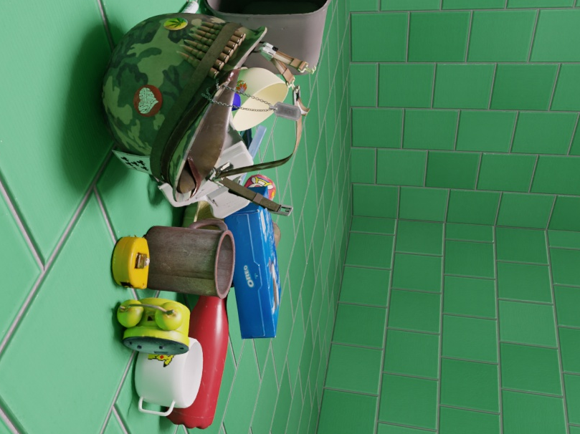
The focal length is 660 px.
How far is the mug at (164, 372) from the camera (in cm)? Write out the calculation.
Edge pixels: (189, 338), (188, 407)
Real size: about 9.2 cm
Size in pixels = sqrt((189 - 188)^2 + (407 - 338)^2) = 69 px
Depth = focal length * real size / size in pixels = 660 * 9.2 / 69 = 88.0 cm
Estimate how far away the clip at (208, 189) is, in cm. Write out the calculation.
Edge pixels: (171, 205), (245, 144)
Real size: about 12.7 cm
Size in pixels = sqrt((245 - 171)^2 + (205 - 144)^2) = 96 px
Depth = focal length * real size / size in pixels = 660 * 12.7 / 96 = 87.3 cm
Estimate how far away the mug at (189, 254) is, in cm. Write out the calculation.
Edge pixels: (149, 259), (234, 259)
Real size: about 11.5 cm
Size in pixels = 234 - 149 = 85 px
Depth = focal length * real size / size in pixels = 660 * 11.5 / 85 = 89.3 cm
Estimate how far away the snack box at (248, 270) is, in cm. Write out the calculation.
Edge pixels: (247, 204), (265, 338)
Real size: about 21.7 cm
Size in pixels = sqrt((265 - 247)^2 + (338 - 204)^2) = 135 px
Depth = focal length * real size / size in pixels = 660 * 21.7 / 135 = 106.1 cm
